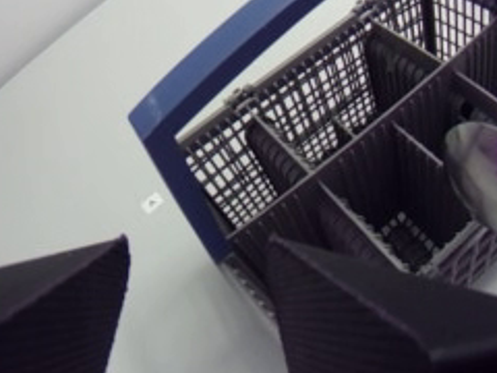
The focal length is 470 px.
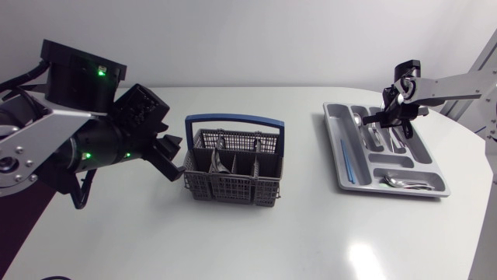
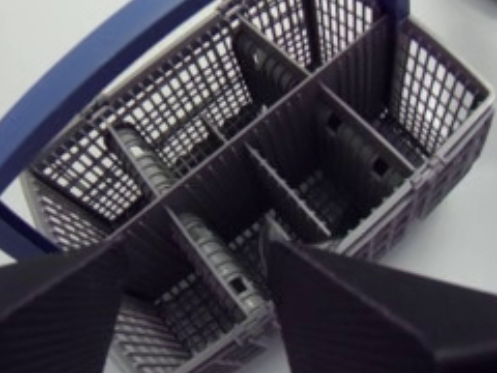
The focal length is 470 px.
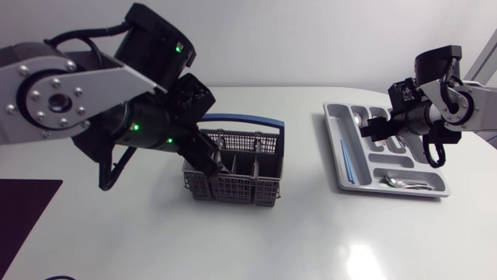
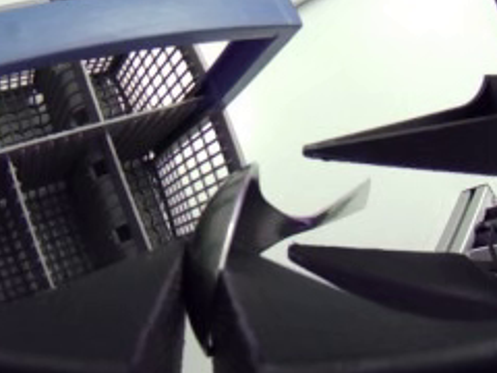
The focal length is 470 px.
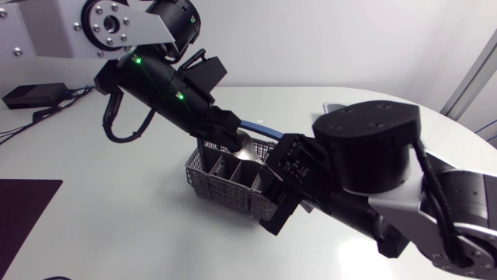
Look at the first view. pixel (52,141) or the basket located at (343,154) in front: the basket located at (343,154)
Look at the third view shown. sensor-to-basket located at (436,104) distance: 27 cm
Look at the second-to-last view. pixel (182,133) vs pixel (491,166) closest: pixel (491,166)
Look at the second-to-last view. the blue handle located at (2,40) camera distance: 10 cm
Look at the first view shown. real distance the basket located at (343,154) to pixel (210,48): 10 cm
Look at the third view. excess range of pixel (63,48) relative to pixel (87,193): 15 cm
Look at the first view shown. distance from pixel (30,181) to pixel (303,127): 32 cm
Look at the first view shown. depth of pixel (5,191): 48 cm
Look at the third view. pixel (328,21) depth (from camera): 30 cm
